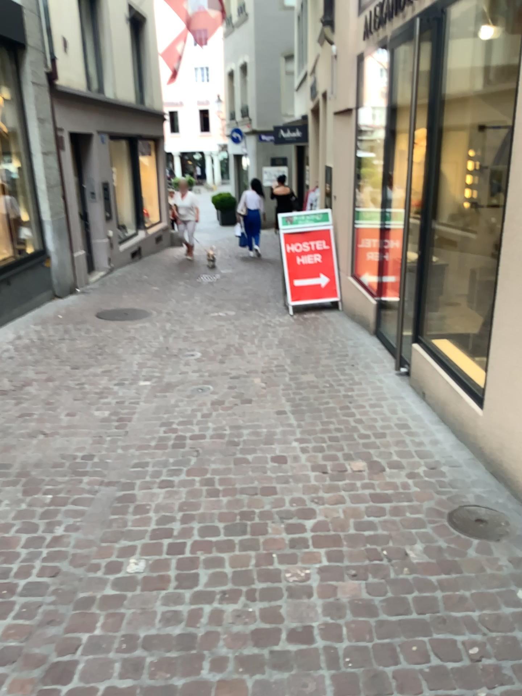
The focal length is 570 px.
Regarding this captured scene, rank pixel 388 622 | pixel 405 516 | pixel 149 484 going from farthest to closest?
pixel 149 484, pixel 405 516, pixel 388 622

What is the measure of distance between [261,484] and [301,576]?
774 millimetres

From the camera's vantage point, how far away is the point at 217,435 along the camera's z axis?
361cm

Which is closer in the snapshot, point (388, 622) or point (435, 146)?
point (388, 622)

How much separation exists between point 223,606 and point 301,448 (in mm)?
1356

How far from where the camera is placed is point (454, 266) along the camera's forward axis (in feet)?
12.9

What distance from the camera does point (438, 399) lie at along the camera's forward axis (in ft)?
12.2

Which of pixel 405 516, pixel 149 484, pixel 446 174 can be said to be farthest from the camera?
pixel 446 174

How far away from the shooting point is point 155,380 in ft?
15.2

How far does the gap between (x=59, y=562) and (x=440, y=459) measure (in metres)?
2.01

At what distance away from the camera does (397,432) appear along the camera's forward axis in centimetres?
353

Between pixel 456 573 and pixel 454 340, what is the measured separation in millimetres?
1838

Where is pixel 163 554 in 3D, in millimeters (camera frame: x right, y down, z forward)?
(-412, 912, 2443)

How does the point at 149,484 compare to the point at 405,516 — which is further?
the point at 149,484

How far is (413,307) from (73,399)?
269cm

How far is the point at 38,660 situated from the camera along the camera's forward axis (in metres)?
1.92

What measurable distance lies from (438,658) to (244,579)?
0.76m

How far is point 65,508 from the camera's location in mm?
2822

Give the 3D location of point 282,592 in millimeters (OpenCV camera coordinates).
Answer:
(87, 955, 2172)

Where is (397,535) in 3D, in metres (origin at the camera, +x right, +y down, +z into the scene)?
(0.60, 0.85, 2.50)

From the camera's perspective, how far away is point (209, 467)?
3.19 meters

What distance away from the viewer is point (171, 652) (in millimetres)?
1922
